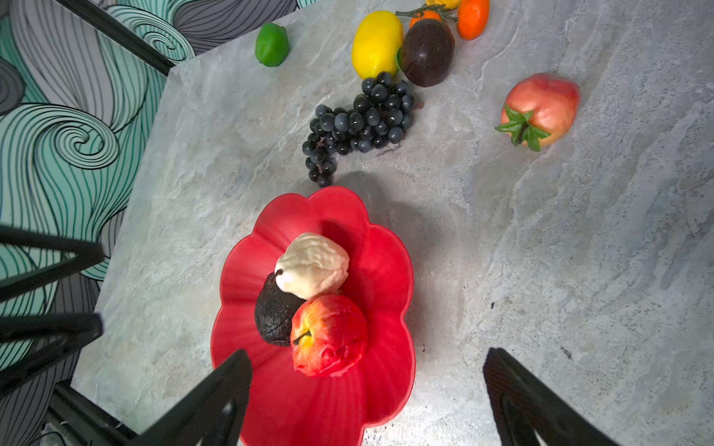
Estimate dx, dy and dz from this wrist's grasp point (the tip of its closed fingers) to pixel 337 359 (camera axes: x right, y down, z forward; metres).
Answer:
(-0.024, 0.064, 0.125)

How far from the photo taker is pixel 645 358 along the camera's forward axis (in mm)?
184

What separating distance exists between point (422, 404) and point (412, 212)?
177mm

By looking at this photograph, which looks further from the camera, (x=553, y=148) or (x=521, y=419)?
(x=553, y=148)

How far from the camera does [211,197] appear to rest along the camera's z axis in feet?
1.467

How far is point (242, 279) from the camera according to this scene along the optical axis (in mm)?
325

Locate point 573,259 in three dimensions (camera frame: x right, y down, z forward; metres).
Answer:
(0.180, 0.031, 0.215)

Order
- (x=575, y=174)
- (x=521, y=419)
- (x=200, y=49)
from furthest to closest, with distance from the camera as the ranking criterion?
1. (x=200, y=49)
2. (x=575, y=174)
3. (x=521, y=419)

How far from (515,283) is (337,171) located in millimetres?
241

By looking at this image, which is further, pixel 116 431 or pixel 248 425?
pixel 116 431

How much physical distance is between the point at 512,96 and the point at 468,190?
8.8 centimetres

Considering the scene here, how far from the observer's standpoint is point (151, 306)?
44.2 centimetres

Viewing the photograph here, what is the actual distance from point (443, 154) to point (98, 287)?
0.770 m

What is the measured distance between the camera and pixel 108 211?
1.923ft

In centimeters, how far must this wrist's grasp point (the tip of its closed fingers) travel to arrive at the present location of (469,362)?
17.8

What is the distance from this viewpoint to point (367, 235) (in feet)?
0.850

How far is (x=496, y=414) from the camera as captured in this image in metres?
0.093

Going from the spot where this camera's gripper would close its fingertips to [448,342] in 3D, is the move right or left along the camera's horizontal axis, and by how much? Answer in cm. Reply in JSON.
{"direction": "right", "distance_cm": 8.0}

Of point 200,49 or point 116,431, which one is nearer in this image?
point 116,431

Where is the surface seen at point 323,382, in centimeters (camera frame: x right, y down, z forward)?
(-4.3, 16.2, 26.8)

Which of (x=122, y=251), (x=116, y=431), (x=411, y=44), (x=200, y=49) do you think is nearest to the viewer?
(x=411, y=44)

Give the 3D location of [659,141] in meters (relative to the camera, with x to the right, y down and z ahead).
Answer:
(0.251, -0.063, 0.211)

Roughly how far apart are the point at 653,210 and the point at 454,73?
0.229 metres

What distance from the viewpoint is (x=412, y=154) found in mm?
304

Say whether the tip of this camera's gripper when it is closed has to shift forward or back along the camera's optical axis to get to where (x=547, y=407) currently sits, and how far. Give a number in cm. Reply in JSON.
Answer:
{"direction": "back", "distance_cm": 2.8}

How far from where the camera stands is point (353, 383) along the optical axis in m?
0.245

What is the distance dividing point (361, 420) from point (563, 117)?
0.953 feet
